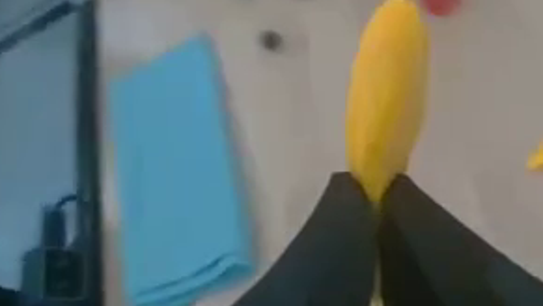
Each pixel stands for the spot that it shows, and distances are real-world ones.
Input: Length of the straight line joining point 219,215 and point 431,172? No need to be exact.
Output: About 17 cm
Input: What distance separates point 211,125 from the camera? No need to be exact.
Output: About 52 cm
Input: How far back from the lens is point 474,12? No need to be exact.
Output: About 43 cm
